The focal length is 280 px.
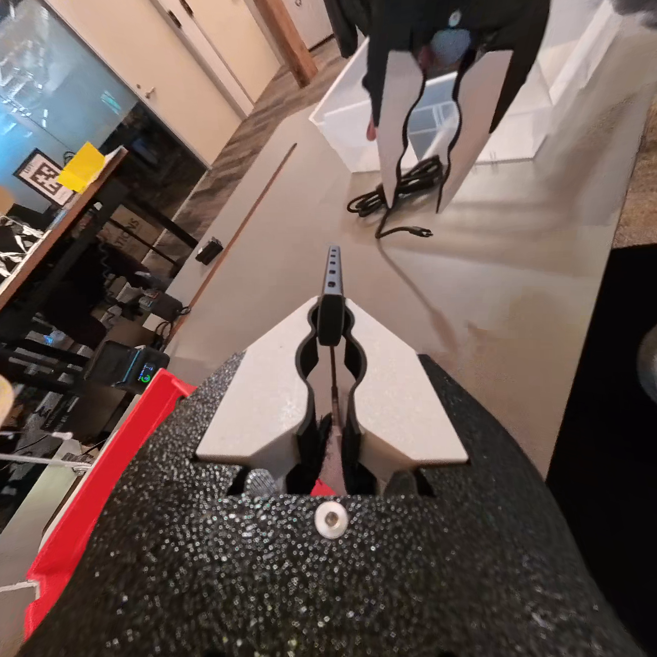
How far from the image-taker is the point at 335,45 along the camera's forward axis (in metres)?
3.259

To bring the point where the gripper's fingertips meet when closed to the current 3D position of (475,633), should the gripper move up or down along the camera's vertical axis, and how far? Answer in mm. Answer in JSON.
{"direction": "down", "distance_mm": 58}

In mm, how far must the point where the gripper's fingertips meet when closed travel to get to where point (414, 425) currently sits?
93

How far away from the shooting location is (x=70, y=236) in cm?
136.5

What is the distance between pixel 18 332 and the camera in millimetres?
1267

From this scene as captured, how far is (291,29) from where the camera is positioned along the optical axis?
2794 mm

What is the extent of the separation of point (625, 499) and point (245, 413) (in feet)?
1.056

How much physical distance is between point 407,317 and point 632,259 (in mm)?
251

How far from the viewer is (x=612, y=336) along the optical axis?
0.270 meters

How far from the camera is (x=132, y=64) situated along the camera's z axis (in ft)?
9.859

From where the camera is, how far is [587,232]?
0.227 metres

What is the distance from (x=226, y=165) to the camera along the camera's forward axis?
3441 millimetres

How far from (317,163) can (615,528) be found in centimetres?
64.0

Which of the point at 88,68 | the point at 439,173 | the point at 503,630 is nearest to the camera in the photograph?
the point at 503,630

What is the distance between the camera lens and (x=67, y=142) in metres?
2.789

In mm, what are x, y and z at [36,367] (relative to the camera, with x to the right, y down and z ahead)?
(-2523, 338, 2378)

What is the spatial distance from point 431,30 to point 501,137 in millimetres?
172

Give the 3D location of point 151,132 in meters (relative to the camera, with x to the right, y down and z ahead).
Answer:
(-2.101, -2.329, 3.276)

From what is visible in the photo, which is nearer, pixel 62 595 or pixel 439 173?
pixel 62 595

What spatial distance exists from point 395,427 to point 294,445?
1.03 inches

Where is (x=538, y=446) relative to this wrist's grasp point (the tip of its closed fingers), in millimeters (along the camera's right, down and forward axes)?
(139, 94, 31)

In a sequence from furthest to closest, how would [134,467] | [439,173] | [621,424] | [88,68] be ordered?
1. [88,68]
2. [439,173]
3. [621,424]
4. [134,467]

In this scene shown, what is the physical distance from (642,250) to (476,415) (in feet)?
1.273

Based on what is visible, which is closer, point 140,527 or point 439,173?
point 140,527

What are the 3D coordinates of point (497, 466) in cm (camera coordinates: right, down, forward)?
(3.8, 3.1, 6.2)

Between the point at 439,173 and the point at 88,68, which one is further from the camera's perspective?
the point at 88,68

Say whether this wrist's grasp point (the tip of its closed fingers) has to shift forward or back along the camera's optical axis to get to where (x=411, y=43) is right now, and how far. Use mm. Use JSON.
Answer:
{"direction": "forward", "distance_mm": 18}
